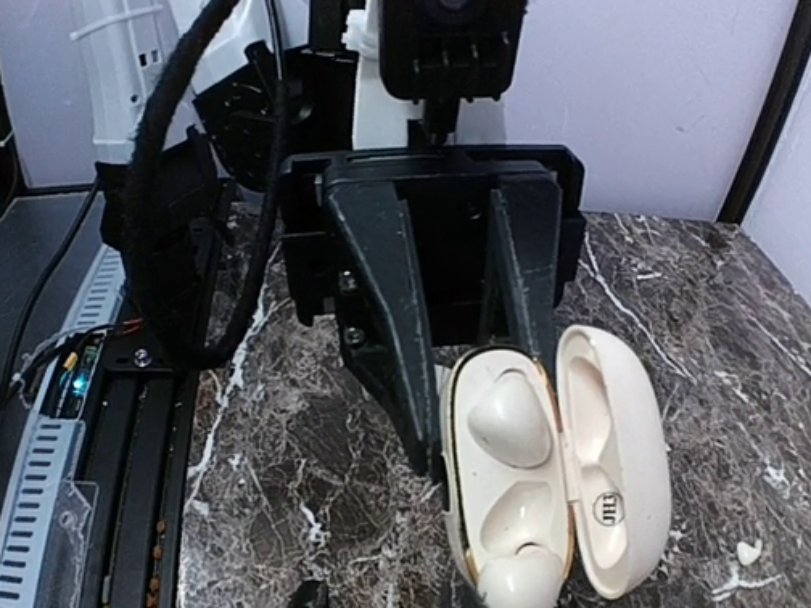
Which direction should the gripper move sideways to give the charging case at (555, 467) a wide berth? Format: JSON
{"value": "left"}
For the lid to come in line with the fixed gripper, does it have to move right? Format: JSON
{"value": false}
